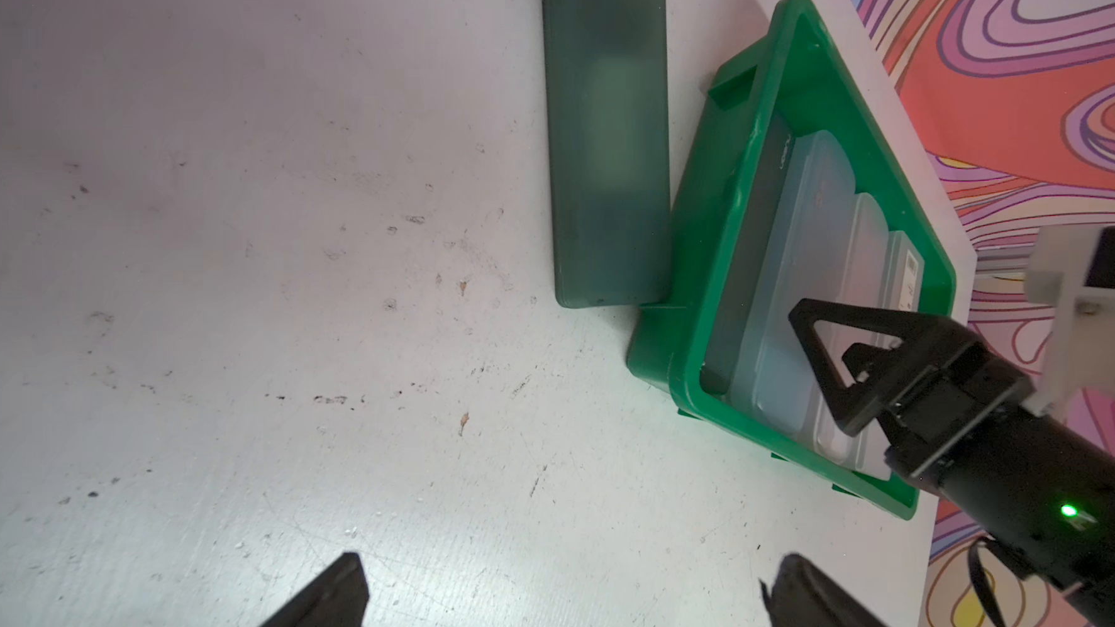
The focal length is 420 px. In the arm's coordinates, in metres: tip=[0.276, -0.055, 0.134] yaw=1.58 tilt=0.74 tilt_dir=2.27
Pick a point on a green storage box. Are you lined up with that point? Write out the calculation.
Green storage box: at (814, 92)
Where the gripper would land if lowered straight down: (415, 449)
Offset right in the picture ≈ 0.263 m
Offset up in the picture ≈ 0.208 m
Picture right, in the arm's axes = (cos(yaw), sin(yaw)) = (cos(1.58), sin(1.58)) = (-0.009, 1.000)
Picture up, in the arm's axes = (-sin(yaw), cos(yaw)) = (-1.000, -0.009)
Move = offset right × picture right + offset up × picture up = 0.263 × (-0.009, 1.000) + 0.208 × (-1.000, -0.009) = (-0.210, 0.261) m
Goal = tip + move = (0.276, -0.055) + (-0.210, 0.261) = (0.066, 0.206) m
Distance to move = √((-0.210)² + 0.261²) = 0.335 m
Lined up (within 0.02 m)? 0.335 ≥ 0.02, so no
